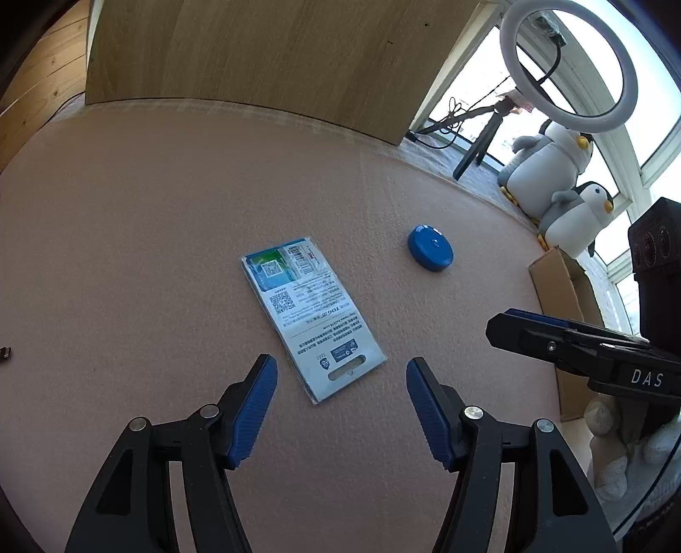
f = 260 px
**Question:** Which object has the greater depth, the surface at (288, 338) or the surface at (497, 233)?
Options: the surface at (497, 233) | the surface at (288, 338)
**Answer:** the surface at (497, 233)

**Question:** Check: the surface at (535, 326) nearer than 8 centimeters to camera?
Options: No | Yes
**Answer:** No

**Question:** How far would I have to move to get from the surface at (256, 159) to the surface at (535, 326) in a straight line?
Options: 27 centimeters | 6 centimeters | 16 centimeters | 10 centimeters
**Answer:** 27 centimeters

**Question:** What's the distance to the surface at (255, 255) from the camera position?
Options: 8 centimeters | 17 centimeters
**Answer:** 17 centimeters

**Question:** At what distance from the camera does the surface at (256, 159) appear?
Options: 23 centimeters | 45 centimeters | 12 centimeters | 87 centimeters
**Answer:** 23 centimeters

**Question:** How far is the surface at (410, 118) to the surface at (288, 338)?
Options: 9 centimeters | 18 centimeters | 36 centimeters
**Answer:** 36 centimeters

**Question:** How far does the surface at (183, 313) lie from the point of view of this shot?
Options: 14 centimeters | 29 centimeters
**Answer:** 14 centimeters

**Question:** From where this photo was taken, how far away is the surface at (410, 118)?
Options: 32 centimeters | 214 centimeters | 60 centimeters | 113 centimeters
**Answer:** 32 centimeters

